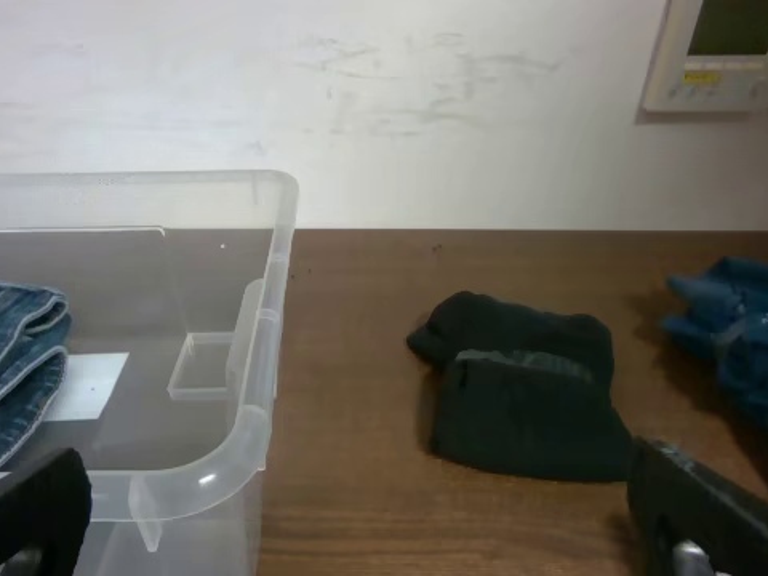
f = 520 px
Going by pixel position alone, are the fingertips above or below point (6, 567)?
above
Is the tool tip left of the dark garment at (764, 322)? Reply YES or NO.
YES
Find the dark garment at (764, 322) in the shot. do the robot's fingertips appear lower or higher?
lower
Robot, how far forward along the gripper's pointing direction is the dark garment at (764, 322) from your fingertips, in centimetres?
approximately 24.0cm
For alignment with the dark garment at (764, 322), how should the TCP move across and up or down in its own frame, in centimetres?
right 29.2cm, down 9.7cm
